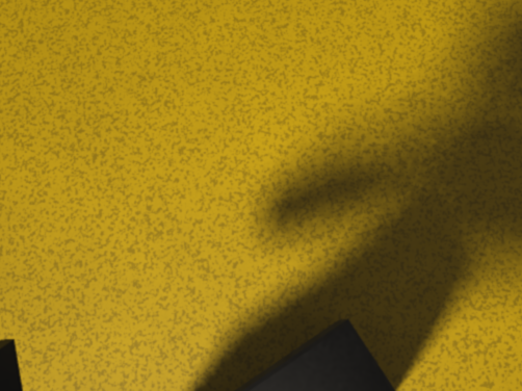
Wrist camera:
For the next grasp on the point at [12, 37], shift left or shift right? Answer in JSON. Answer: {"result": "left"}
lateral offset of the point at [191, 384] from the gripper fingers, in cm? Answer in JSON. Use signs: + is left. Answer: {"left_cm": 4.0}
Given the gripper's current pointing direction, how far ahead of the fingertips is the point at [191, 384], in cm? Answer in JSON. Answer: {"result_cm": 6.9}
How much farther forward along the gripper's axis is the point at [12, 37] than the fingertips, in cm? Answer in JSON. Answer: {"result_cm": 13.6}
